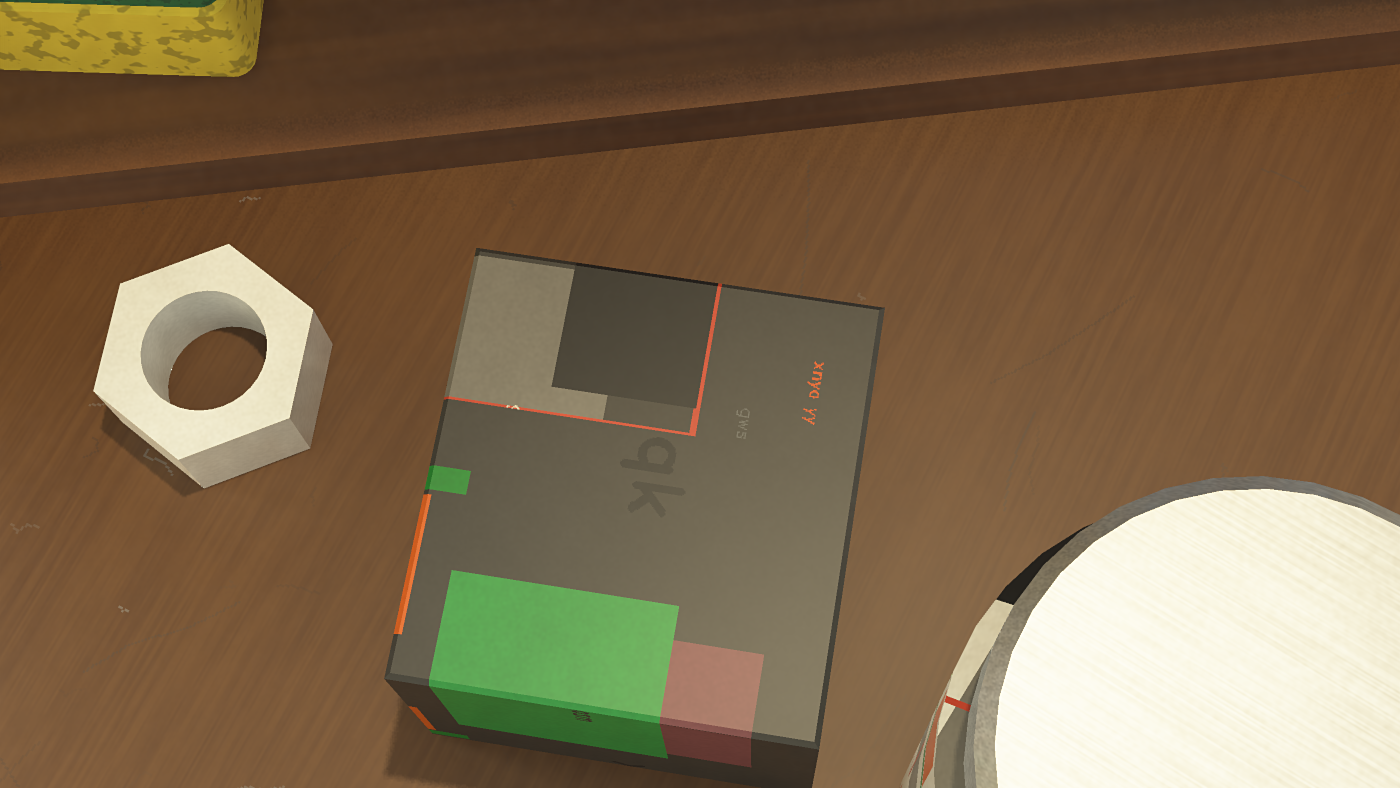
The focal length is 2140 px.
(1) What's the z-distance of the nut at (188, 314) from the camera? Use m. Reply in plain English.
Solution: 0.353 metres, roughly.
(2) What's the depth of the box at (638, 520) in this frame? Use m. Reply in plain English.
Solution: Looks like 0.300 metres.
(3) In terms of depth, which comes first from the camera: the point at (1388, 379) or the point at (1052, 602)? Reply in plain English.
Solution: The closer one is the point at (1052, 602).
